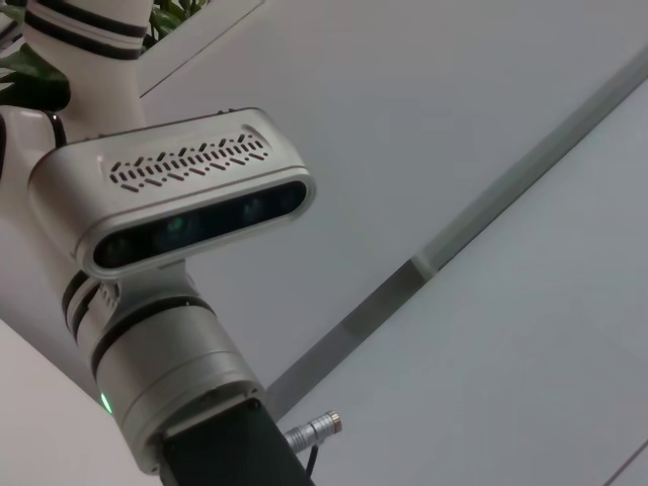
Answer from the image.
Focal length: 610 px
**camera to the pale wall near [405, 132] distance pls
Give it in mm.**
Close to 738 mm.

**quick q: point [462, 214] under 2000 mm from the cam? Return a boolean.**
true

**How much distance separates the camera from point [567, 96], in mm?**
Around 848 mm.

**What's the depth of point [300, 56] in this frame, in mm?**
I'd say 652 mm.

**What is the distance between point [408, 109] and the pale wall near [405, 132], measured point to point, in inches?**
1.0 in

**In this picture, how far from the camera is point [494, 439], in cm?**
Roughly 59.6 cm from the viewpoint.

